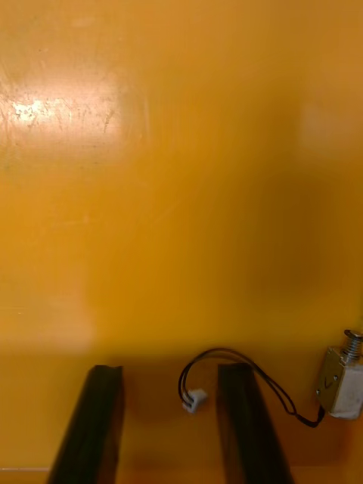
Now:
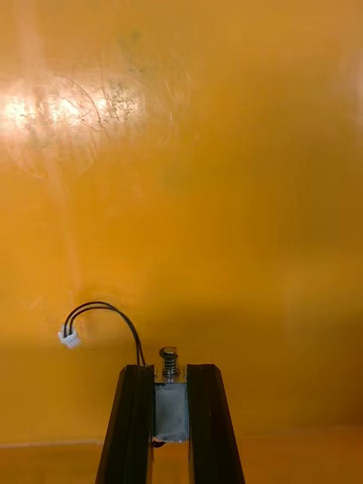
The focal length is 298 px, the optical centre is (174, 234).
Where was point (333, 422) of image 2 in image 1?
[177, 463]
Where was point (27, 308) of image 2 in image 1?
out of view
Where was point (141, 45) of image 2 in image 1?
out of view
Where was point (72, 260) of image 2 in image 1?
out of view
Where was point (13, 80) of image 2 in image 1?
out of view
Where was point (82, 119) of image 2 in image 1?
out of view
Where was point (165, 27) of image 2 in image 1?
out of view
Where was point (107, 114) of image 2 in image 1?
out of view
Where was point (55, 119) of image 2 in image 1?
out of view
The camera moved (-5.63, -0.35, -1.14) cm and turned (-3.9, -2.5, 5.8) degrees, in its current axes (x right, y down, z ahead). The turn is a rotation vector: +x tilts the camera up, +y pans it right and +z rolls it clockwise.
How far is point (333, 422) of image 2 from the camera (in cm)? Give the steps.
Match in image 1: (177, 463)
Lens distortion: too large to triangulate
Estimated depth ≈ 13.2 cm
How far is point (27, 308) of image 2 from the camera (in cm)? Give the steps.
Match in image 1: out of view, so can't triangulate
Estimated depth ≈ 11.2 cm
